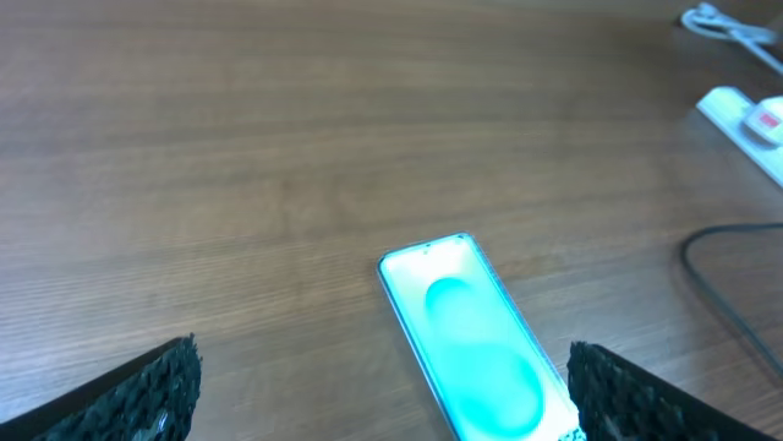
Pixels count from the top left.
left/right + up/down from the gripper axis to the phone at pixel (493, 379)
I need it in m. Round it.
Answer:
Right by 0.06 meters / down by 0.10 meters.
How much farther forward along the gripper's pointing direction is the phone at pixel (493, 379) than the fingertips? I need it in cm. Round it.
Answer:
~8 centimeters.
